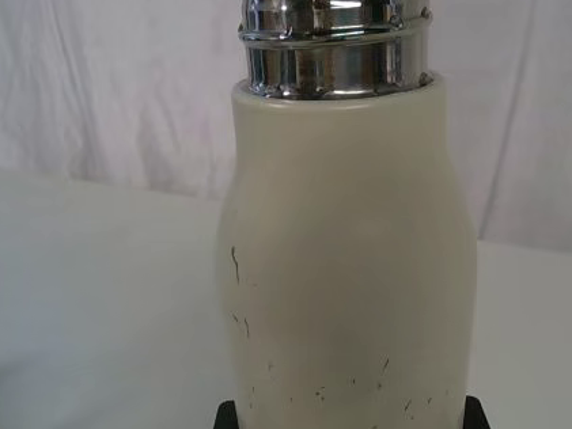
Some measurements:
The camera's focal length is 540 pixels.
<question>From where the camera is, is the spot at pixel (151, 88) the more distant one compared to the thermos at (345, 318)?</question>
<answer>Yes</answer>
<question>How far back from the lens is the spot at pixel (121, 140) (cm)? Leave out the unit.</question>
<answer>70.7</answer>
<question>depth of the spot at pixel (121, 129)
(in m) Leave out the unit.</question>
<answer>0.699</answer>
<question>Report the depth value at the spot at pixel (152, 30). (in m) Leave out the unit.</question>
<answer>0.613</answer>
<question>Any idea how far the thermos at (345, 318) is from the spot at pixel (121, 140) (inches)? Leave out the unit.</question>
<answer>25.4</answer>
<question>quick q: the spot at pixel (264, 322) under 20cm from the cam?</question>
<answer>Yes</answer>
